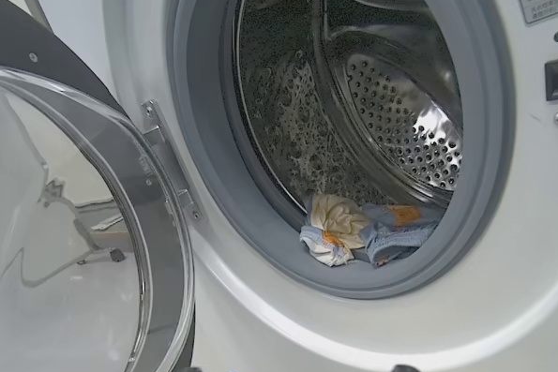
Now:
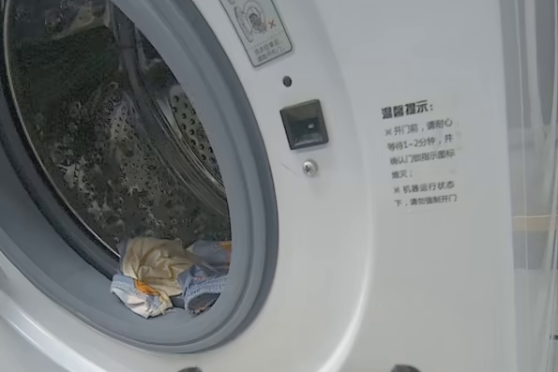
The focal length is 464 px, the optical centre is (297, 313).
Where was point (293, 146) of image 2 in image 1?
[549, 97]
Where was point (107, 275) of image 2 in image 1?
[294, 227]
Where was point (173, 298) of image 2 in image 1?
[353, 251]
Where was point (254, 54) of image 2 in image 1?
[530, 12]
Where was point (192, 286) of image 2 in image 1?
[377, 239]
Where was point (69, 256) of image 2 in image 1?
[267, 205]
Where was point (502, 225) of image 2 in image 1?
out of view
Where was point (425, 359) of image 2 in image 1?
out of view
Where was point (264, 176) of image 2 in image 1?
[506, 127]
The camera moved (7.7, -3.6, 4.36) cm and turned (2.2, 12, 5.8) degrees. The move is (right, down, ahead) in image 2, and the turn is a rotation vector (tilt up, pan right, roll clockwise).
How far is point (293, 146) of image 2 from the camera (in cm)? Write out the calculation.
Same point in image 1: (549, 97)
Lens distortion: small
Corrected for the turn = (549, 97) rotated by (-2.2, -12, -5.8) degrees = (412, 117)
Parallax in x = 412 - 293 = 119 px
Pixels from centre = 412 - 297 = 115 px
Depth = (focal length × move right - pixels from centre × move ahead) / parallax = (464 × 7.7 - 115 × 4.36) / 119 = (3572.8 - 501.4) / 119 = 3071.4 / 119 = 25.8 cm
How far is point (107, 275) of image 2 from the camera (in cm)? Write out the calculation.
Same point in image 1: (294, 227)
Lens distortion: small
Corrected for the turn = (294, 227) rotated by (-2.2, -12, -5.8) degrees = (188, 249)
Parallax in x = 188 - 107 = 81 px
Pixels from centre = 188 - 297 = -109 px
Depth = (focal length × move right - pixels from centre × move ahead) / parallax = (464 × 7.7 - (-109) × 4.36) / 81 = (3572.8 - (-475.24)) / 81 = 4048.04 / 81 = 50.0 cm
